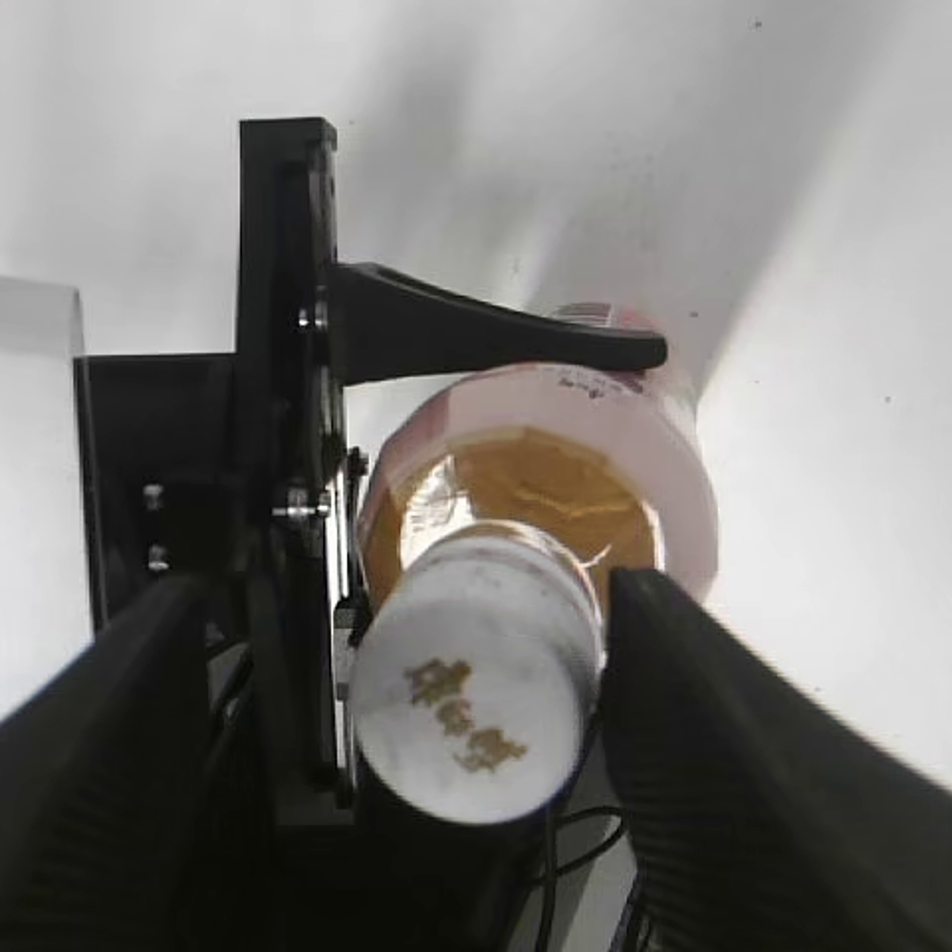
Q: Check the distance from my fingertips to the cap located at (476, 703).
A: 1.2 cm
